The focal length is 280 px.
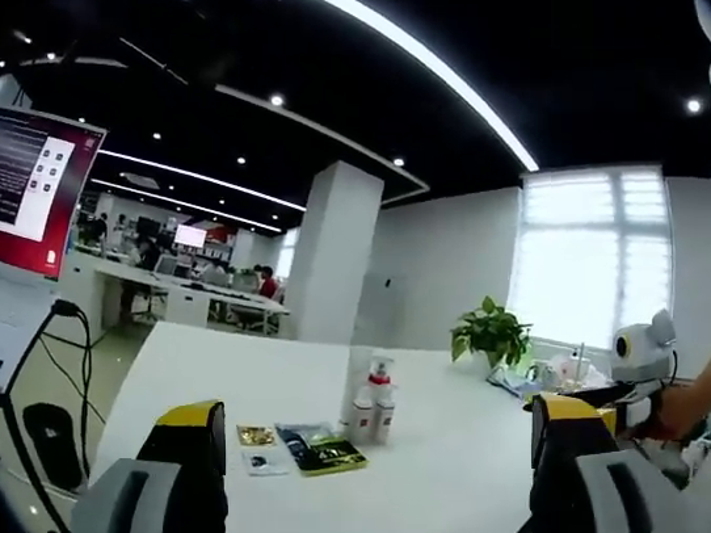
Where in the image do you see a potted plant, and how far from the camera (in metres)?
[489,331], 1.074 metres

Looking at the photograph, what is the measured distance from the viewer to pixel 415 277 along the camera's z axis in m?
3.492

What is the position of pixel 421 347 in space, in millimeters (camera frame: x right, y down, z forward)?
(768, 943, 3083)

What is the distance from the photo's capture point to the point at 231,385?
1.875ft

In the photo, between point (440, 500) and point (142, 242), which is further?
point (142, 242)

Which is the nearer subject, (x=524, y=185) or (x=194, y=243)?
(x=524, y=185)

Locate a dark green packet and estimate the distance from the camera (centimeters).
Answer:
(323, 452), 38.4 centimeters

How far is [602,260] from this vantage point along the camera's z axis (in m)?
1.768

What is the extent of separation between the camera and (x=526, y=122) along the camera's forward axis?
6.612 feet

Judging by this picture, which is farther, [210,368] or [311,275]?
[311,275]

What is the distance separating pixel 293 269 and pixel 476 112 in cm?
263.7

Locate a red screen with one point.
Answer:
(20, 188)

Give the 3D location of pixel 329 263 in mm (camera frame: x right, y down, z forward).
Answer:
(-285, -36, 3092)

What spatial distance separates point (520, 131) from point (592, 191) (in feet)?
3.141

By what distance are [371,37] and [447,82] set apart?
754mm

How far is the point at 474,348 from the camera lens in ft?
3.855

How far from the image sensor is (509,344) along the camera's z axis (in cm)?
106.9

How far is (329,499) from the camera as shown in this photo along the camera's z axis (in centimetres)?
26.5

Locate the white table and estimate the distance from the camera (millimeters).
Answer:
[244, 364], 756 millimeters

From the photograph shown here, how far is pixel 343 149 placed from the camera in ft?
11.249

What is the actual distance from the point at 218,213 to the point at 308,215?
3.313m

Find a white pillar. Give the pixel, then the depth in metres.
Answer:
[332, 252], 3.112 metres
